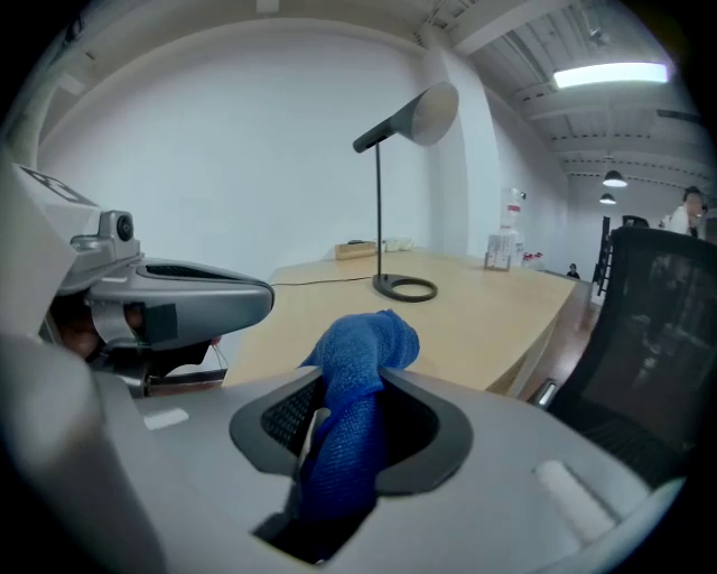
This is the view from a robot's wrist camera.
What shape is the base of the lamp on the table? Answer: A ring
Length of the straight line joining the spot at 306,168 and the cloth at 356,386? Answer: It's about 116.3cm.
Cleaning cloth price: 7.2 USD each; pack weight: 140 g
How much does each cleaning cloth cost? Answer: 7.2 USD
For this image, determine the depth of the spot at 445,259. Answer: Estimated at 80.6cm.
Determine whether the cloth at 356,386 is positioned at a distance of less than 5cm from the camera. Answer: no
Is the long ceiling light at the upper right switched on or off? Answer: It is switched on and glowing white.
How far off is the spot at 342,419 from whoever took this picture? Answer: Estimated at 6.9cm.
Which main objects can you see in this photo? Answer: Desk lamp, table, blue cloth, office chair, robotic grippers, ceiling lights
